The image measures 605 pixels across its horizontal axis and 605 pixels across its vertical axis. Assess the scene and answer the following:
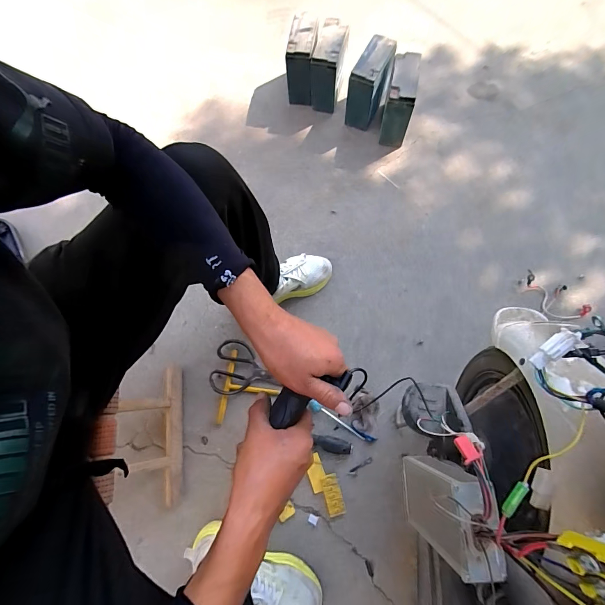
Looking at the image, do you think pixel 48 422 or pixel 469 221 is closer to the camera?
pixel 48 422

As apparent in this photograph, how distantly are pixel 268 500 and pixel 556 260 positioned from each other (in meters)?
0.95

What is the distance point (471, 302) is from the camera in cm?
83.6

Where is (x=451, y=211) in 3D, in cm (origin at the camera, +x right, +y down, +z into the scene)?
(43.4, -26.3, 93.2)

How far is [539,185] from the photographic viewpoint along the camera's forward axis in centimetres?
94.8

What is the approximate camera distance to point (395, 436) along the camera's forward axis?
741 millimetres

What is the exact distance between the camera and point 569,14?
48.07 inches

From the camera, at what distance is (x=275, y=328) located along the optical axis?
1.049 ft

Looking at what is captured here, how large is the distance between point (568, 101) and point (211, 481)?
1578 millimetres

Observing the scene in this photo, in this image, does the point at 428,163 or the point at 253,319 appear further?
the point at 428,163

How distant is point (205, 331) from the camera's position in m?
0.83

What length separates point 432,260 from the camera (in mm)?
893

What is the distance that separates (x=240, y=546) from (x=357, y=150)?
1035 mm

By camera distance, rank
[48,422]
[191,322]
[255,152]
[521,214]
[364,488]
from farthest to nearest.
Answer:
[255,152] > [521,214] > [191,322] > [364,488] > [48,422]

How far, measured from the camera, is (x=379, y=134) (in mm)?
995

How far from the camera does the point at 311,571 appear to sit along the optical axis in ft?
2.16

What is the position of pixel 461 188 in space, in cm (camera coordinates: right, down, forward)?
(47.5, -34.0, 95.7)

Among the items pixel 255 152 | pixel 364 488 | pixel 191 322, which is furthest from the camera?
pixel 255 152

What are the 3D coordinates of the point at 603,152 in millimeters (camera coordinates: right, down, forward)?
(927, -462, 987)

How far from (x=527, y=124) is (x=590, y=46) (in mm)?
501

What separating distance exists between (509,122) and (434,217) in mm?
455

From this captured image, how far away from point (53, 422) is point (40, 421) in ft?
0.05

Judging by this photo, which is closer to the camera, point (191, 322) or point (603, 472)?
point (603, 472)
